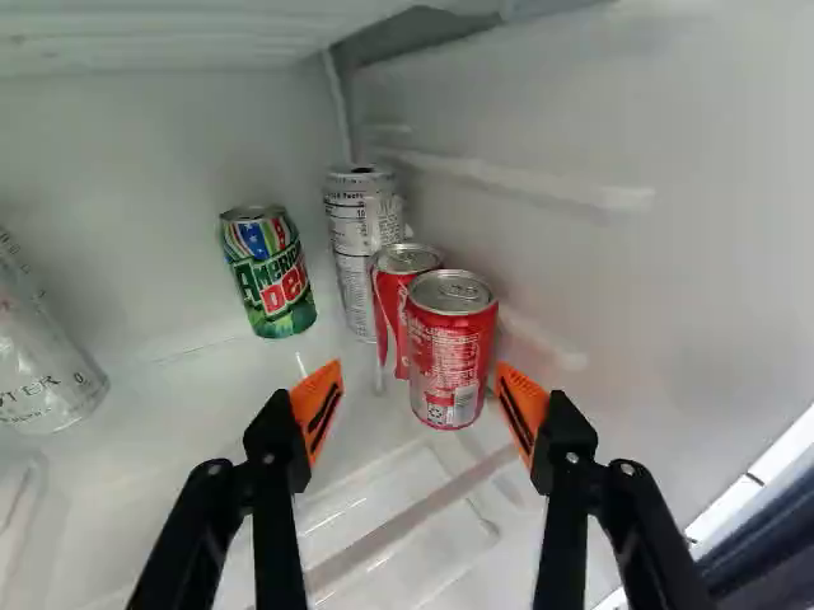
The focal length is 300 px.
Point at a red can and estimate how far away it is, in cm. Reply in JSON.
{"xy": [452, 361], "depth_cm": 18.0}
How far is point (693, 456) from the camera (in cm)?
13.0
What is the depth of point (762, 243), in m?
0.092
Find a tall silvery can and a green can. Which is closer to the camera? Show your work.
Tall silvery can: at (361, 235), depth ≈ 23.9 cm
Green can: at (270, 273), depth ≈ 26.7 cm
Depths: 23.9 < 26.7
Closer to the camera: tall silvery can
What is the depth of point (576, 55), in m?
0.119
